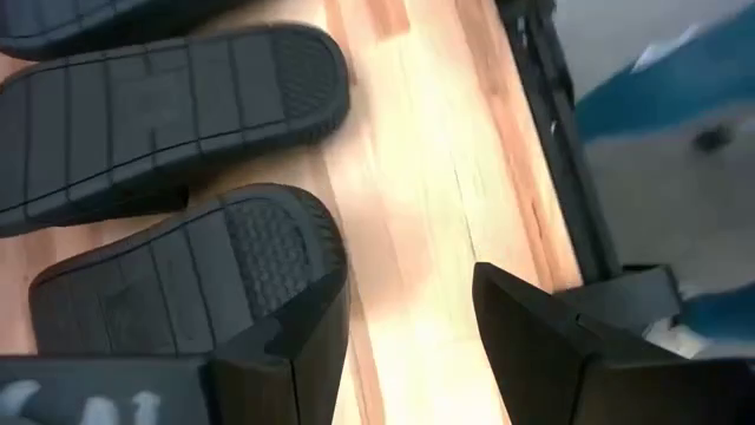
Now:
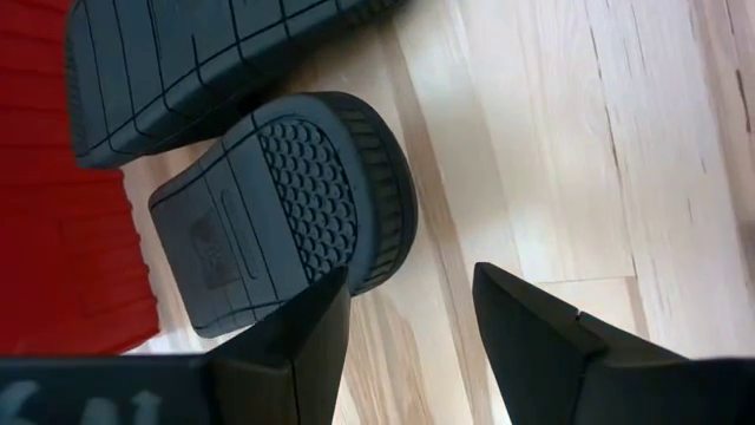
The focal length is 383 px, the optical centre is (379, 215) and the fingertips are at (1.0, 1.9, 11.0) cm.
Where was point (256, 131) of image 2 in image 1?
[223, 208]
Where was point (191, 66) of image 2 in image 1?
[146, 152]
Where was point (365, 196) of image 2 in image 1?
[319, 261]
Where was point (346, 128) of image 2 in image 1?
[307, 210]
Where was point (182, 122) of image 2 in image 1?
[118, 197]
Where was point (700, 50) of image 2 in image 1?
[513, 191]
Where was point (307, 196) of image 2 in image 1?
[266, 261]
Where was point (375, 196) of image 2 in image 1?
[327, 261]
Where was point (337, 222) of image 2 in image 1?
[294, 280]
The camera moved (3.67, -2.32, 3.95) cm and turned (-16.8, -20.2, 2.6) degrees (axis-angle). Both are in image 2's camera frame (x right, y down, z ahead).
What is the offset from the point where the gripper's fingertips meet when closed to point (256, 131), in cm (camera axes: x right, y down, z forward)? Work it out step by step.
Same point in image 1: (223, 208)
Lens distortion: small
Corrected for the turn = (223, 208) rotated by (16.8, 20.2, -2.6) degrees = (360, 100)
Shift in x = 360 - 256 = 104 px
Pixels from centre = 360 - 379 = -19 px
Depth = (focal length * move right - pixels from centre * move ahead) / shift = (383 * 3.67 - (-19) * 3.95) / 104 = (1405.61 - (-75.05)) / 104 = 1480.66 / 104 = 14.2 cm
Right of the camera = (x - centre x) * depth / focal length = (256 - 379) * 14.2 / 383 = -4.6 cm
Down from the camera = (y - centre y) * depth / focal length = (131 - 215) * 14.2 / 383 = -3.1 cm
From the fingertips = (right, down, depth) - fingertips = (-4.6, -3.1, 14.2) - (1.0, 1.9, 11.0) = (-5.6, -5.0, 3.2) cm
Is that point where the fingertips would close? no
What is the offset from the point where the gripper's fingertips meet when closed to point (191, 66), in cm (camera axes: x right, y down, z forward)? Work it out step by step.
Same point in image 1: (146, 152)
Lens distortion: small
Corrected for the turn = (146, 152) rotated by (16.8, 20.2, -2.6) degrees = (288, 52)
Shift in x = 288 - 191 = 97 px
Pixels from centre = 288 - 379 = -91 px
Depth = (focal length * move right - pixels from centre * move ahead) / shift = (383 * 3.67 - (-91) * 3.95) / 97 = (1405.61 - (-359.45)) / 97 = 1765.06 / 97 = 18.2 cm
Right of the camera = (x - centre x) * depth / focal length = (191 - 379) * 18.2 / 383 = -8.9 cm
Down from the camera = (y - centre y) * depth / focal length = (66 - 215) * 18.2 / 383 = -7.1 cm
From the fingertips = (right, down, depth) - fingertips = (-8.9, -7.1, 18.2) - (1.0, 1.9, 11.0) = (-9.9, -9.0, 7.2) cm
Is that point where the fingertips would close? no
